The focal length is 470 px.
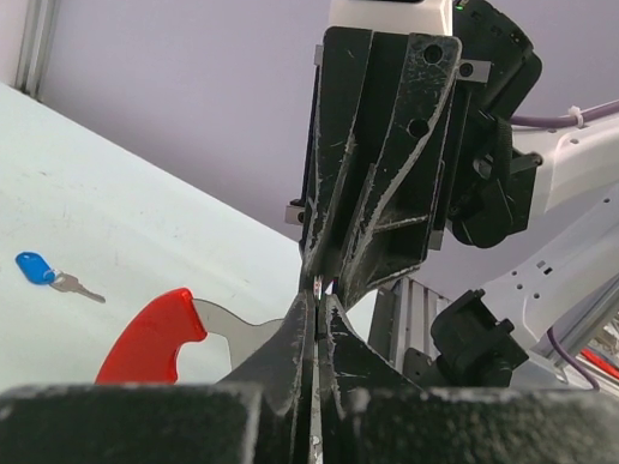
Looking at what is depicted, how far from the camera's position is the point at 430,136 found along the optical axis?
19.9cm

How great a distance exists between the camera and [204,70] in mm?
752

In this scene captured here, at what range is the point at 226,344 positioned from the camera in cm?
48.4

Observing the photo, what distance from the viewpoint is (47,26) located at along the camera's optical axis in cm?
77.7

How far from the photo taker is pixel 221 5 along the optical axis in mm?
712

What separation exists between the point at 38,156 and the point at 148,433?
695 millimetres

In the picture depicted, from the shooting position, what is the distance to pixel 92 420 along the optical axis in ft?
0.109

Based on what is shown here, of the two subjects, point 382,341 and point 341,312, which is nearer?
point 341,312

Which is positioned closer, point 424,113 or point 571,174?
point 424,113

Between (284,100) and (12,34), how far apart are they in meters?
0.446

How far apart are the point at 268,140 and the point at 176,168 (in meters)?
0.174

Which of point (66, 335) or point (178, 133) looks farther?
point (178, 133)

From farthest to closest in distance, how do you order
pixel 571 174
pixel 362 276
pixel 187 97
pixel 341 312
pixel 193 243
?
pixel 187 97
pixel 193 243
pixel 571 174
pixel 362 276
pixel 341 312

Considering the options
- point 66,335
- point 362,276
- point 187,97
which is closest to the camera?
point 362,276

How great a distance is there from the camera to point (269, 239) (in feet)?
2.358

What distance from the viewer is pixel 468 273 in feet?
2.588

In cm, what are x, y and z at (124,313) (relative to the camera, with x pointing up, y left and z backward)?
(-8.0, 18.1, -45.9)

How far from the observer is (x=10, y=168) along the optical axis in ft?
1.894

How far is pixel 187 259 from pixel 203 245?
46 millimetres

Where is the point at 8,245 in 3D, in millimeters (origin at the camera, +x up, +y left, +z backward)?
(-13, 299, -470)

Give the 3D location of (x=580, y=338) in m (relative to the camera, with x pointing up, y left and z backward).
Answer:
(-0.177, -0.450, -0.757)

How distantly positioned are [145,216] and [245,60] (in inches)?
11.56

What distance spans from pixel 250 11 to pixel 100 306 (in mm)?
486
